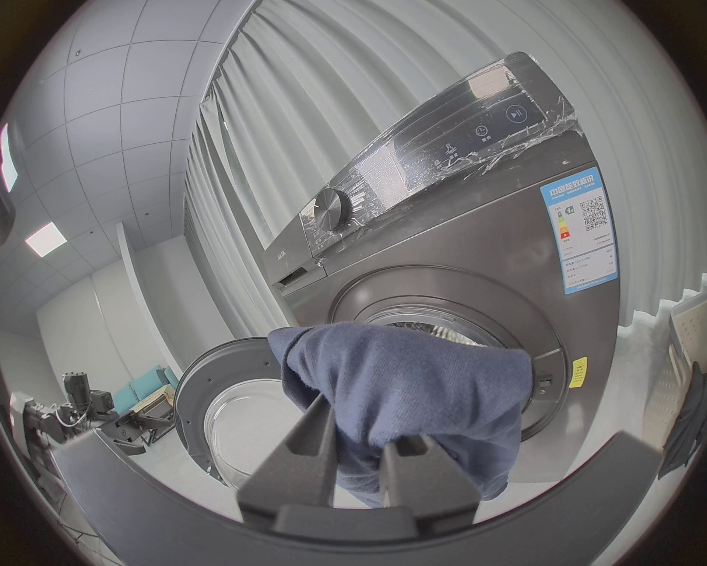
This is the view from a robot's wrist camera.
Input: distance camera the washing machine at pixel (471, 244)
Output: 17.8 centimetres
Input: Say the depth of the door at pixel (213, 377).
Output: 31.2 centimetres
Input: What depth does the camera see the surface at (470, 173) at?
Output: 14.6 centimetres
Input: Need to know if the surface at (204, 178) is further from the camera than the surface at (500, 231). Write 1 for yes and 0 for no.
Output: 1
